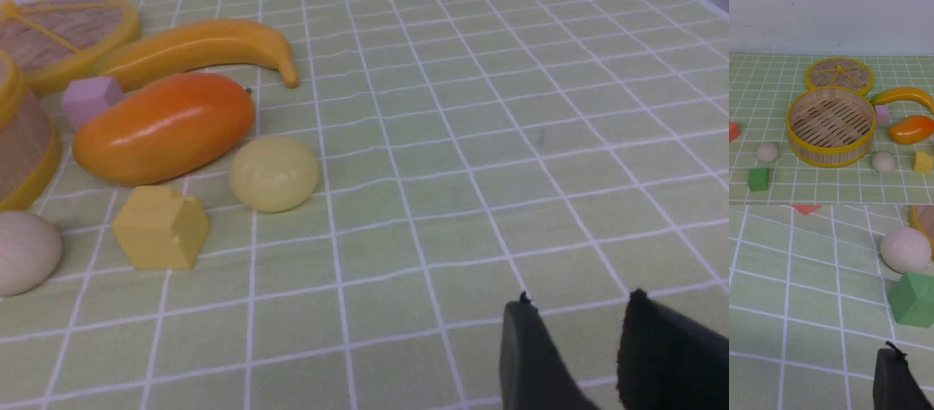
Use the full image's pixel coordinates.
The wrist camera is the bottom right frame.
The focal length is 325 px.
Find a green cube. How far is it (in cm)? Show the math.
Position in the image: (918, 299)
Edge pixels: (915, 326), (923, 273)
Size in pixels = sqrt((923 - 915)^2 + (326 - 273)^2) = 54 px
Actual size: about 4.8 cm
Distance = focal length * actual size / size in pixels = 325 * 4.8 / 54 = 28.9 cm
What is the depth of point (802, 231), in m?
0.34
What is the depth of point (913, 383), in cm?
9.3
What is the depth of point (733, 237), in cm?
29.7
